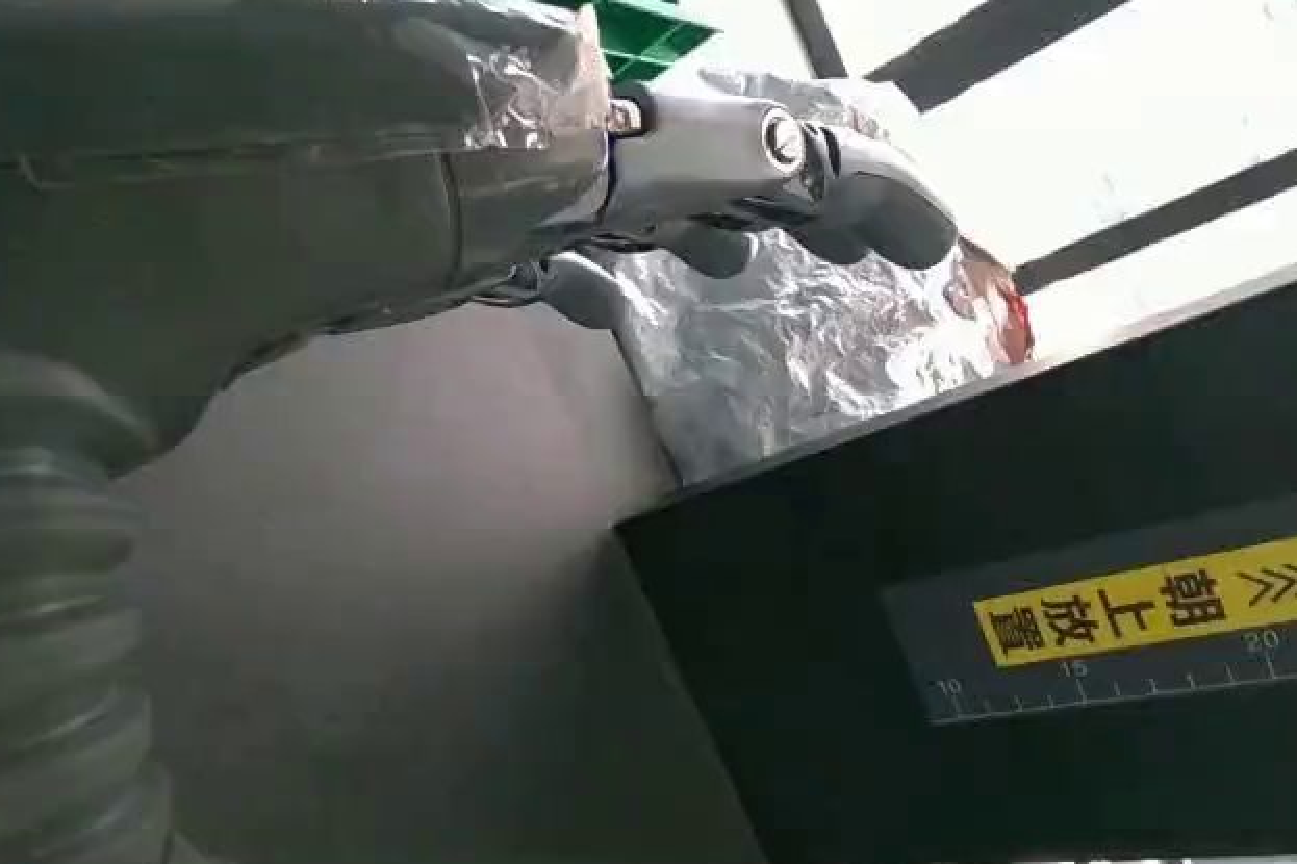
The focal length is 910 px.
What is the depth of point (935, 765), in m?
0.268
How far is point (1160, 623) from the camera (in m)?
0.223
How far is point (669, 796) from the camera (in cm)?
28.9
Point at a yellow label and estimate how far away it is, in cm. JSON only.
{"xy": [1260, 586], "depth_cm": 20.9}
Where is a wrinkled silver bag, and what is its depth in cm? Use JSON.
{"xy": [781, 352], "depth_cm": 36.5}
